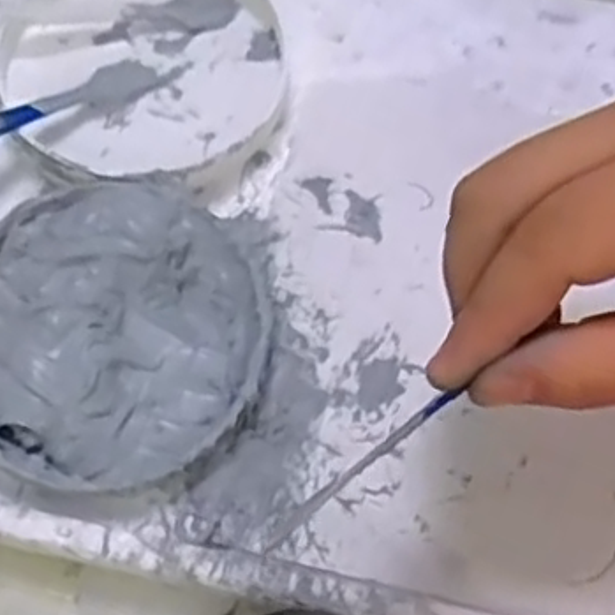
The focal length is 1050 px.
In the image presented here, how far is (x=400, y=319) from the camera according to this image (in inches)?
13.45

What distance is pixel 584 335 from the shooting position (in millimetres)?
240

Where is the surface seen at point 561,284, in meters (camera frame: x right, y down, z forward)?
(0.057, -0.005, 0.232)

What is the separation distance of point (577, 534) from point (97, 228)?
0.178 m

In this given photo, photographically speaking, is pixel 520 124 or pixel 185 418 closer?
pixel 185 418

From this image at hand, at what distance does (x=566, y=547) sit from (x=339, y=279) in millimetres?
113

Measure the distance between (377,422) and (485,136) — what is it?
0.113 m

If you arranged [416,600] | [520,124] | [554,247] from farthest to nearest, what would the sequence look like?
1. [520,124]
2. [416,600]
3. [554,247]

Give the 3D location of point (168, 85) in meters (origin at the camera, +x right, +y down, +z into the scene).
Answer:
(-0.048, -0.077, 0.376)

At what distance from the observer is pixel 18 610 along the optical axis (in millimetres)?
320

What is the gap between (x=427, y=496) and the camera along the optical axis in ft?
1.041

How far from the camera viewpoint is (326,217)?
14.07 inches

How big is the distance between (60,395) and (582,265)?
168 mm

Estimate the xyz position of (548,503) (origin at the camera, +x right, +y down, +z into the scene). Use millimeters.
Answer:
(75, 61, 317)

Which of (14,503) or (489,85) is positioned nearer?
(14,503)

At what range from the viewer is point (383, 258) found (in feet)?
1.150

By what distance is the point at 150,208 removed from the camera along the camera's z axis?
1.127 ft

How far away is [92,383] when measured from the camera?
327 mm

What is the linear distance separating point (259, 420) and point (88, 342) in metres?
0.058

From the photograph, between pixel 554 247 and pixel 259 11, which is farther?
pixel 259 11

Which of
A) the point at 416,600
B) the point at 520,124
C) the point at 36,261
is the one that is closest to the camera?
the point at 416,600

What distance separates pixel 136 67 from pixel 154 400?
12.3cm

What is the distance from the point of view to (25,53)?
386mm
